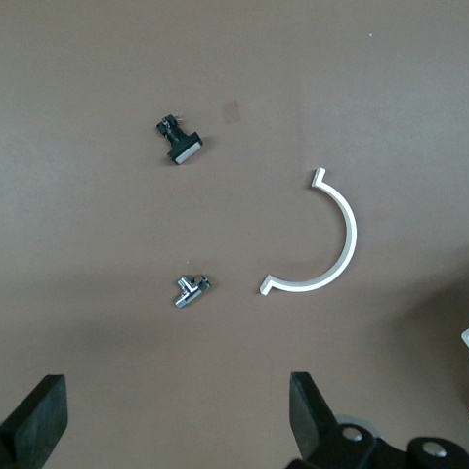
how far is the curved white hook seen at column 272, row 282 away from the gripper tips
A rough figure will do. Distance from the claw tips to the curved white hook seen at column 272, row 282 is estimated at 39 centimeters.
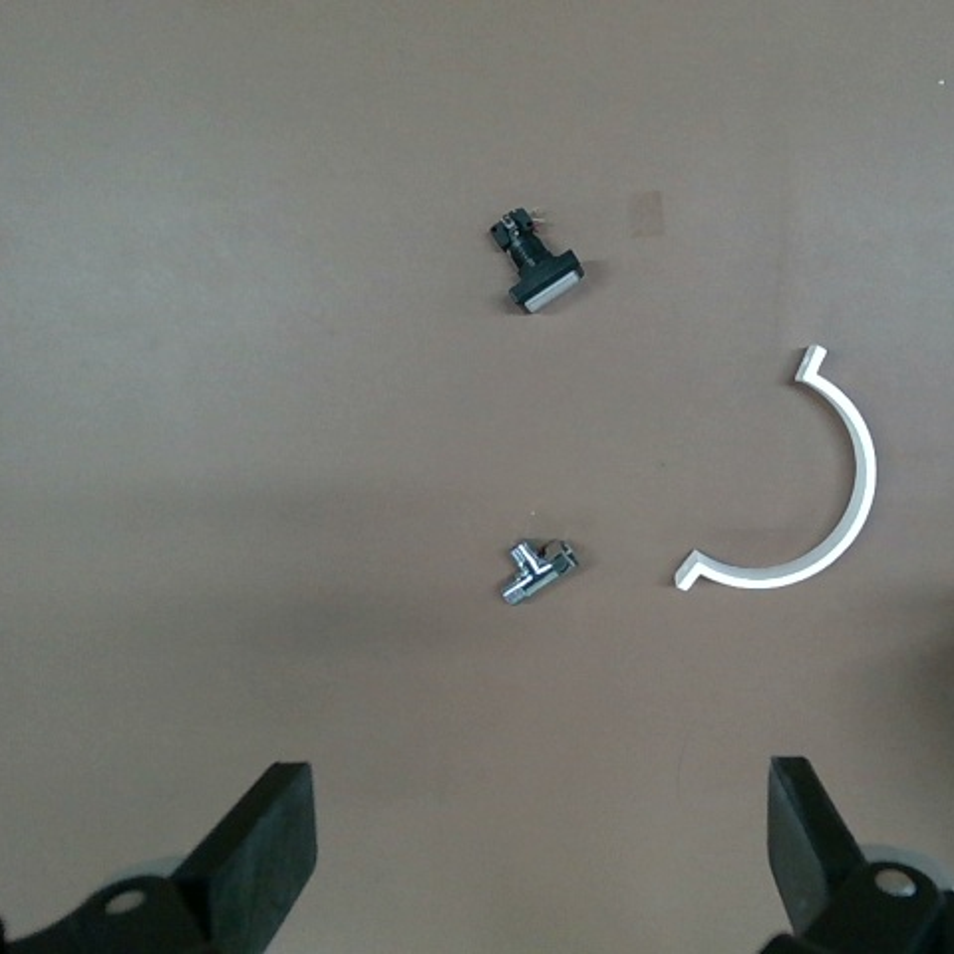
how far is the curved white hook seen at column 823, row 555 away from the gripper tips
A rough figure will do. Distance from the claw tips to the curved white hook seen at column 823, row 555 is estimated at 42 centimeters.
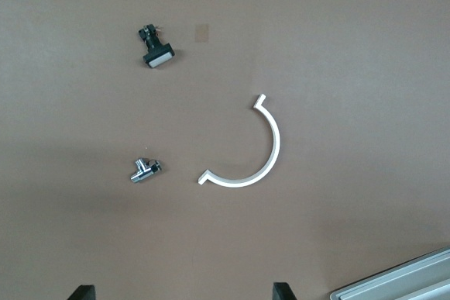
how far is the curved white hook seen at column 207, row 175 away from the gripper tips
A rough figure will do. Distance from the claw tips to the curved white hook seen at column 207, row 175 is estimated at 39 centimeters.
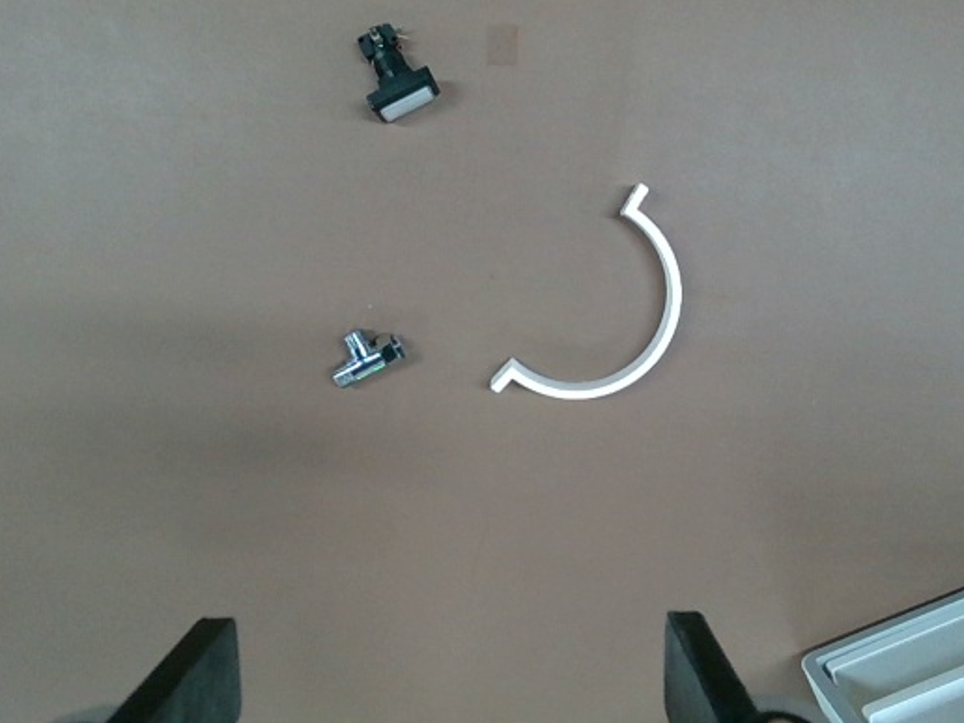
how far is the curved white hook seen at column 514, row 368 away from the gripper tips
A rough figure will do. Distance from the claw tips to the curved white hook seen at column 514, row 368 is estimated at 41 centimeters.
